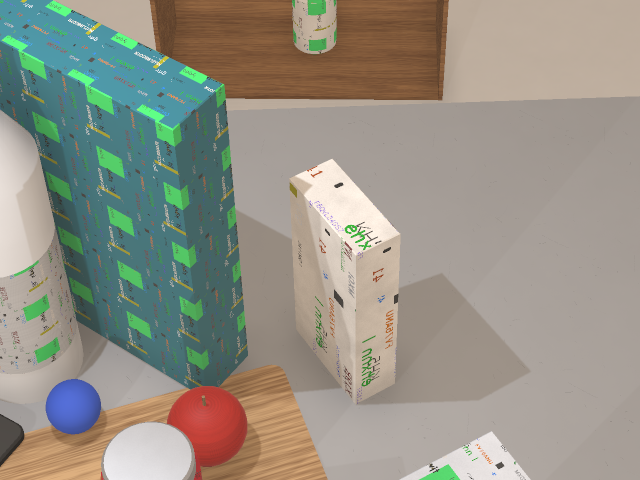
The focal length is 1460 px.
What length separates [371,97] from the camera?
2763 mm

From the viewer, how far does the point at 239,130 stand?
1372mm

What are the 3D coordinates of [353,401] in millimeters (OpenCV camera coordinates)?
(27, 129, 1161)

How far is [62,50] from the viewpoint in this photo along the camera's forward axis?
99.5 centimetres

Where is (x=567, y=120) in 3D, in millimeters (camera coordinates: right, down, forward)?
(233, -113, 1373)

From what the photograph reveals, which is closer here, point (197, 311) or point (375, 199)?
point (197, 311)

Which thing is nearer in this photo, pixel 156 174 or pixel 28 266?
pixel 156 174

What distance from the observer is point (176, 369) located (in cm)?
116.4

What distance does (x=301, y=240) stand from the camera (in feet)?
3.64

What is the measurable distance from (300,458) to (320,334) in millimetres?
101

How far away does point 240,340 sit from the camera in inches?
45.99

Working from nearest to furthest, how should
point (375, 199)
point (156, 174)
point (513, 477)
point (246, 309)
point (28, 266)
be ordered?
point (513, 477) < point (156, 174) < point (28, 266) < point (246, 309) < point (375, 199)

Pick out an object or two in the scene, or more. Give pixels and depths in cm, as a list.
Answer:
- ball (73,406): 111.6 cm

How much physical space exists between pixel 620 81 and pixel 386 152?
5.073 feet

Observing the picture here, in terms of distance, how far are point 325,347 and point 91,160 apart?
25.6 cm

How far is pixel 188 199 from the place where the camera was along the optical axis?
3.275 feet

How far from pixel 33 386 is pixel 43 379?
10mm

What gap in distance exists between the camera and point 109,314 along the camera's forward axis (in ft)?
3.85
